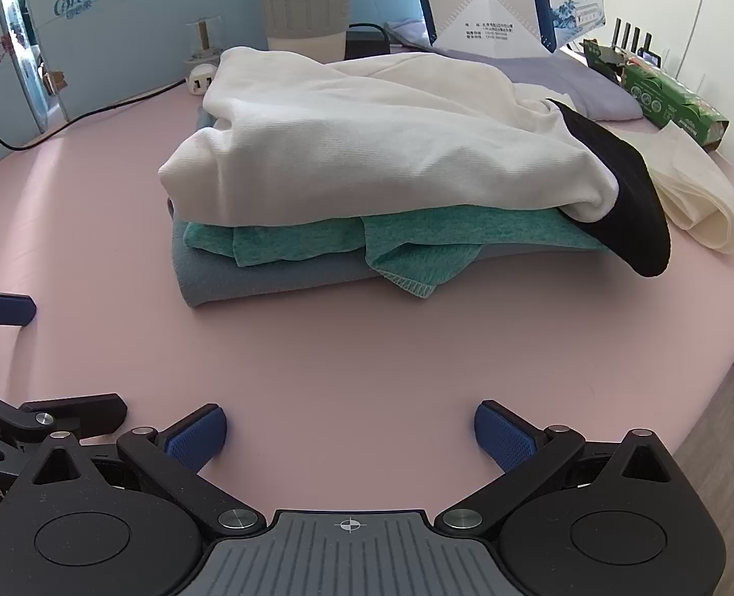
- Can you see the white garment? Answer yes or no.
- Yes.
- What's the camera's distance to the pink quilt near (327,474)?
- Pink quilt not visible.
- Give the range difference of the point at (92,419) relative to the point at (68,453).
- 6cm.
